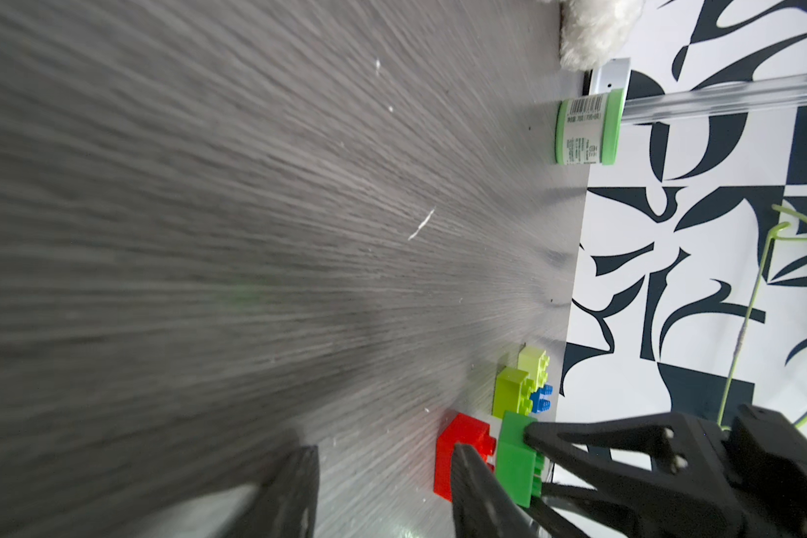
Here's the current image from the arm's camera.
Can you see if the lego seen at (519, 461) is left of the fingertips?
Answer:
nope
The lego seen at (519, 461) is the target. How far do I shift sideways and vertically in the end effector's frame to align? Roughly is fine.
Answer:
right: 7 centimetres, then down: 7 centimetres
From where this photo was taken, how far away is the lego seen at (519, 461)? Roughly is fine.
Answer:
17 centimetres
